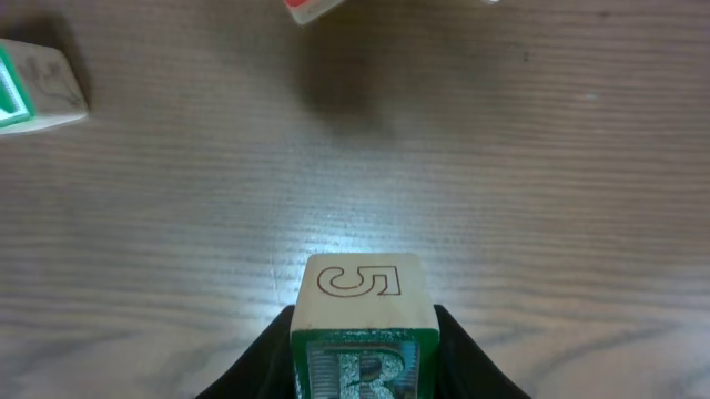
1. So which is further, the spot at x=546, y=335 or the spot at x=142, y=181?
The spot at x=546, y=335
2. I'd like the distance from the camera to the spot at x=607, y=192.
7.2 inches
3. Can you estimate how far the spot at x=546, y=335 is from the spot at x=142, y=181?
9.1 inches
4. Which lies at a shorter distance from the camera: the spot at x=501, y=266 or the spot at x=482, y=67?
The spot at x=482, y=67
